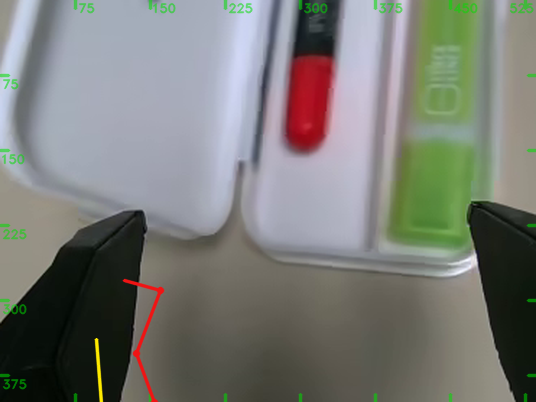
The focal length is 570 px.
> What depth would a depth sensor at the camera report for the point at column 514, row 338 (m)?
roughly 0.102 m
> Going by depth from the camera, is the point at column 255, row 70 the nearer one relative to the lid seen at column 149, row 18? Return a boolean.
false
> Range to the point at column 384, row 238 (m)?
roughly 0.203 m
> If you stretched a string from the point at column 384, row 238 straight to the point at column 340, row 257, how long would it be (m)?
roughly 0.017 m
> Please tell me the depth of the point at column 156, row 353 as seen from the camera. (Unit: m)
roughly 0.208 m
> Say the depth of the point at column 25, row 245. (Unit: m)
roughly 0.227 m
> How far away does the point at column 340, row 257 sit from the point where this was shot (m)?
roughly 0.204 m
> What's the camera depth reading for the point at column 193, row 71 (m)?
roughly 0.207 m
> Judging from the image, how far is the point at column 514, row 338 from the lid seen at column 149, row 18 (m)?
roughly 0.149 m
